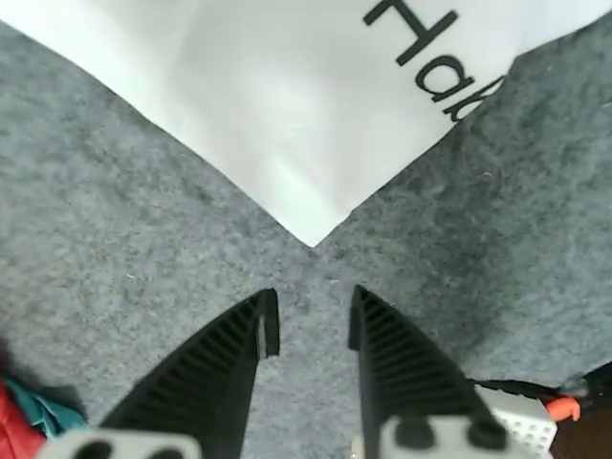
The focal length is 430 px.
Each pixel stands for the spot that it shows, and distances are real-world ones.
direct distance point column 569, row 153–point column 583, row 51 ... 4 cm
point column 602, row 163-point column 250, row 426 closer to camera ... Point column 602, row 163
point column 268, row 303 distance from lens ... 12 cm
range to point column 84, row 269 ... 17 cm
point column 602, row 163 → point column 557, row 109 length ... 3 cm
